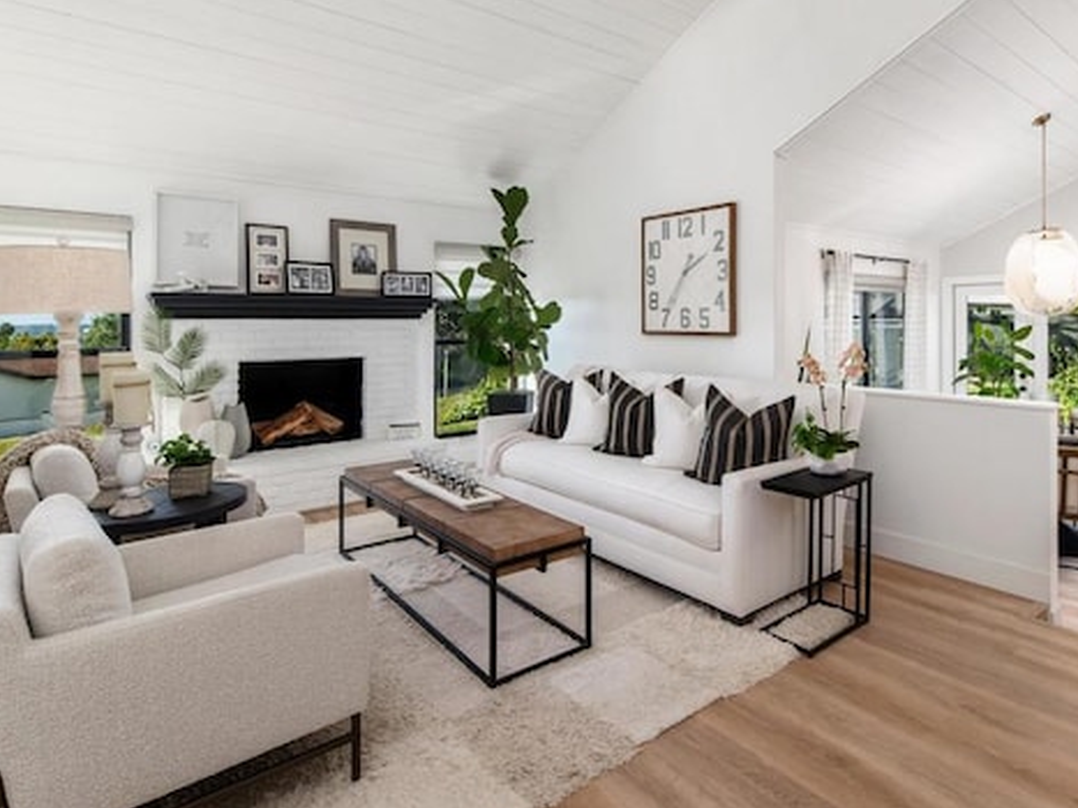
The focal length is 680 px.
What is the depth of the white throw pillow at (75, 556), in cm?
161.5
